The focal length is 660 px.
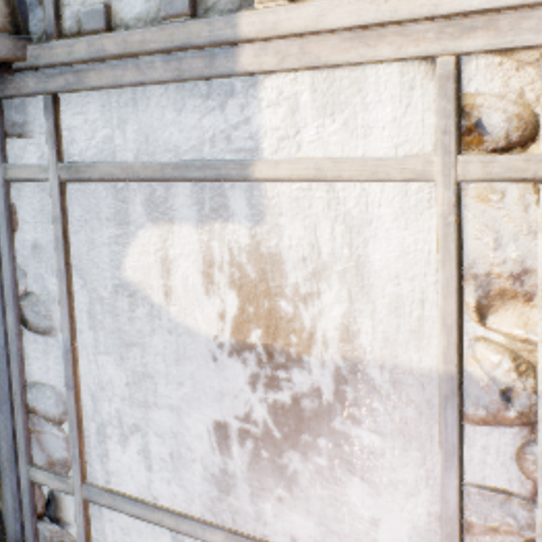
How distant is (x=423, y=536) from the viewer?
2962 millimetres

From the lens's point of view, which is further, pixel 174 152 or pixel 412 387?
pixel 174 152

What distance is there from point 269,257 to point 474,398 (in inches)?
38.2

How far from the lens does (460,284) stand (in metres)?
2.63

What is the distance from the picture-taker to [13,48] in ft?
10.4

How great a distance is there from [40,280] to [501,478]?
243 centimetres

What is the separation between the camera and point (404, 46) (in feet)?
8.12

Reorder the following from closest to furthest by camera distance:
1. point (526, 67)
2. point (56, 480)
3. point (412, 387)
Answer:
point (526, 67)
point (412, 387)
point (56, 480)

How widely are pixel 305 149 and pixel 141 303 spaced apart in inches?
46.5

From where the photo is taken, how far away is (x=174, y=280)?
322 centimetres

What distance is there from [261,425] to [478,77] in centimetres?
177

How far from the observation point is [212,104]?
2920mm

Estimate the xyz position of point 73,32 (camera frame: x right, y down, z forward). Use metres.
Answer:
(-1.01, -1.22, 3.16)

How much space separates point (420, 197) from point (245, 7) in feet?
3.56

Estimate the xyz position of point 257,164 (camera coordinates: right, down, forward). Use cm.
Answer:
(-7, -47, 285)

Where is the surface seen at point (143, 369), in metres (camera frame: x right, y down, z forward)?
(-0.67, 0.49, 3.42)

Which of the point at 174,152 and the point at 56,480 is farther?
the point at 56,480

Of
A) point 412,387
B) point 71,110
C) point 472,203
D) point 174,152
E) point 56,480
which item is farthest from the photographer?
point 56,480

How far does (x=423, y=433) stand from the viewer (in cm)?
286

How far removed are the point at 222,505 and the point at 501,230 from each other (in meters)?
1.88

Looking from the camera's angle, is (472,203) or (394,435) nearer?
(472,203)

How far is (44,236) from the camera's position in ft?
11.6

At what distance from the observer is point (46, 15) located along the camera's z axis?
316 centimetres
